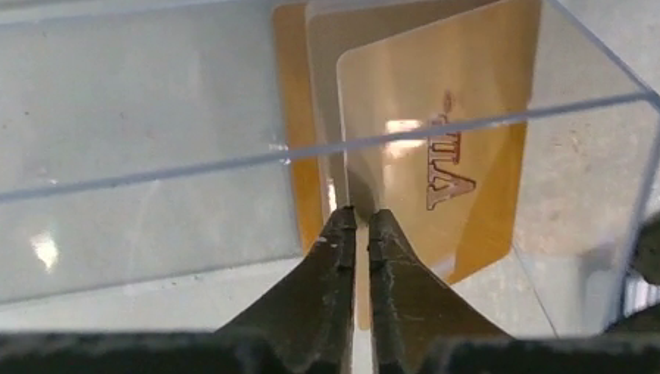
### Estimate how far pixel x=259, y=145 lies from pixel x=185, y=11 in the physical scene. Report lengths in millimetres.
42 mm.

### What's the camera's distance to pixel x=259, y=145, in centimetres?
17.1 cm.

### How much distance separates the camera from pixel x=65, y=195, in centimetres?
17.4 cm.

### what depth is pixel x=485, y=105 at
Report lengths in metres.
0.157 m.

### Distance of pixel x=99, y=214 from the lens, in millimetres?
180 mm.

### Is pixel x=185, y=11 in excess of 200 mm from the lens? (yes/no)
No.

